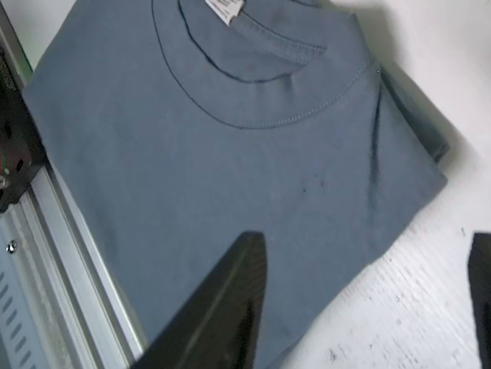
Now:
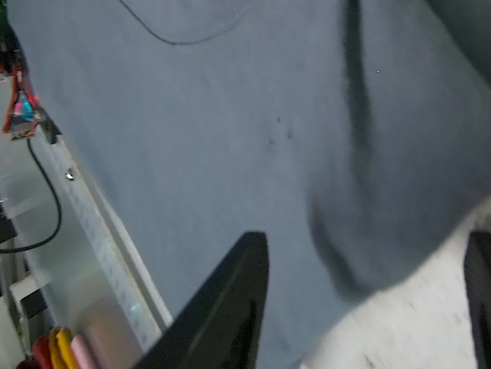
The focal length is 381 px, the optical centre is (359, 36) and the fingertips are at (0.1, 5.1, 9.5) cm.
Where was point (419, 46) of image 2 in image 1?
[404, 139]
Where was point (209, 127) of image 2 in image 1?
[250, 180]
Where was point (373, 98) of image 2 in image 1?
[380, 160]
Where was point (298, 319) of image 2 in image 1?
[306, 304]
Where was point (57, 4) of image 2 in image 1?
[103, 86]
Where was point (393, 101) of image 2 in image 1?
[390, 162]
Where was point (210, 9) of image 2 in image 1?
[281, 111]
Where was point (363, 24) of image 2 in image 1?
[379, 128]
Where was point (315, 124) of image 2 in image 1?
[338, 176]
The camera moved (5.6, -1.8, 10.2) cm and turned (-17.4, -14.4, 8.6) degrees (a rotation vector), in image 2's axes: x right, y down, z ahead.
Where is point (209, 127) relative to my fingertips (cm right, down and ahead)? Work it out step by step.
In image 1: (250, 180)
Lens distortion: small
Corrected for the turn = (250, 180) rotated by (17.4, 14.4, -8.6) degrees = (365, 62)
Shift in x = 365 − 209 = 156 px
Pixels from centre = 365 − 359 = 6 px
Depth = (focal length × move right − pixels from centre × move ahead) ÷ shift = (381 × 5.6 − 6 × 10.2) ÷ 156 = (2133.6 − 61.2) ÷ 156 = 2072.4 ÷ 156 = 13.3 cm
Right of the camera ≈ -5.3 cm
Down from the camera ≈ 3.0 cm
Offset = (right, down, depth) − fingertips = (-5.3, 3.0, 13.3) − (0.1, 5.1, 9.5) = (-5.4, -2.1, 3.8) cm
Between the fingers? no
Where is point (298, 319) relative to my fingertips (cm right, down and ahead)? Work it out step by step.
In image 1: (306, 304)
Lens distortion: small
Corrected for the turn = (306, 304) rotated by (17.4, 14.4, -8.6) degrees = (431, 157)
Shift in y = 157 − 319 = -162 px
Pixels from centre = 157 − 36 = 121 px
Depth = (focal length × move down − pixels from centre × move ahead) ÷ shift = (381 × (-1.8) − 121 × 10.2) ÷ (-162) = (-685.8 − 1234.2) ÷ (-162) = -1920 ÷ (-162) = 11.9 cm
Right of the camera ≈ -1.9 cm
Down from the camera ≈ 8.3 cm
Offset = (right, down, depth) − fingertips = (-1.9, 8.3, 11.9) − (0.1, 5.1, 9.5) = (-2.0, 3.2, 2.4) cm
Between the fingers? no
